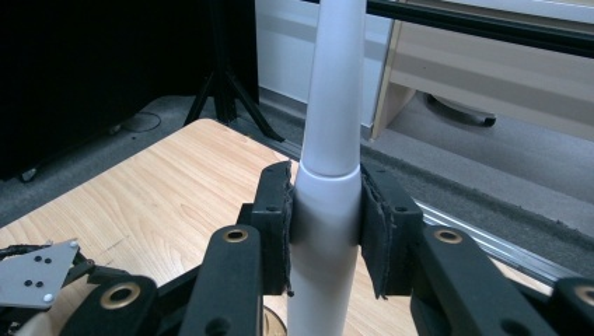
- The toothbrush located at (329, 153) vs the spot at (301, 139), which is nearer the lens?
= toothbrush located at (329, 153)
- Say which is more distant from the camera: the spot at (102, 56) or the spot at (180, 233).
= spot at (102, 56)
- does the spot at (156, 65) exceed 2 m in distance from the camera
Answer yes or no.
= No.
